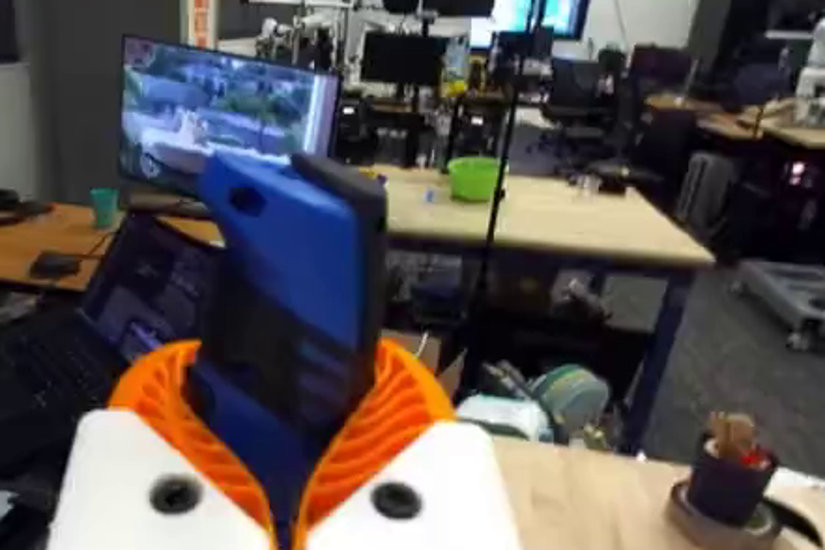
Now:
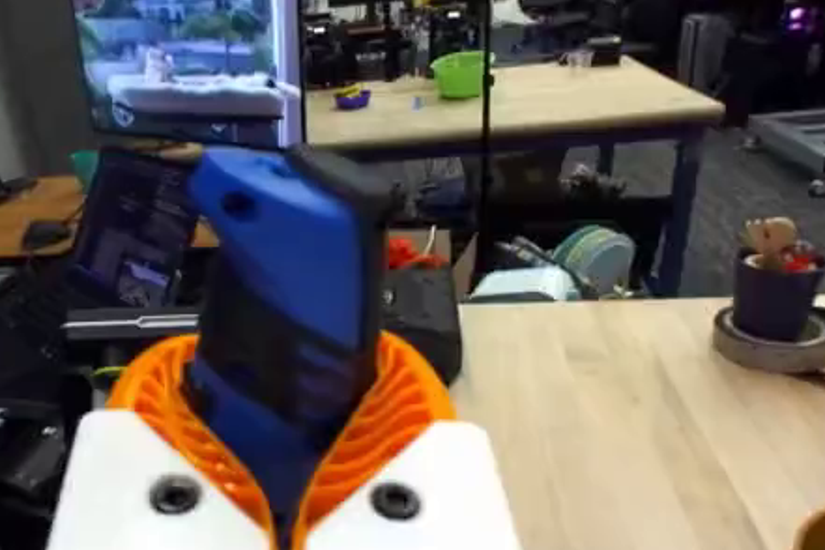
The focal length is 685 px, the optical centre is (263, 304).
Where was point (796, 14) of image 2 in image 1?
[796, 169]
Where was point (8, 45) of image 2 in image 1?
[48, 69]
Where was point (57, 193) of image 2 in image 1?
[71, 224]
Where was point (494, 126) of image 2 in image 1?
[498, 238]
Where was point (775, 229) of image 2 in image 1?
[735, 425]
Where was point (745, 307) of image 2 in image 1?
[700, 487]
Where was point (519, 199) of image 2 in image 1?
[510, 304]
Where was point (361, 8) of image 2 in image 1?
[391, 86]
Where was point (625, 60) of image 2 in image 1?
[630, 193]
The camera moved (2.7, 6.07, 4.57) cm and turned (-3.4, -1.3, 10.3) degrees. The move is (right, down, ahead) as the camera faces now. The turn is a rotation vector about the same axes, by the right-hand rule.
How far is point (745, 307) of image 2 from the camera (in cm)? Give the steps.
In image 1: (700, 487)
Lens distortion: small
Without the rotation = (700, 487) rotated by (3.4, 1.3, -10.3) degrees = (740, 364)
Parallax in y = 364 - 307 = 57 px
Pixels from centre = 364 - 304 = 60 px
Depth = (focal length * move down - pixels from centre * move ahead) / parallax = (685 * 6.07 - 60 * 4.57) / 57 = (4157.95 - 274.2) / 57 = 3883.75 / 57 = 68.1 cm
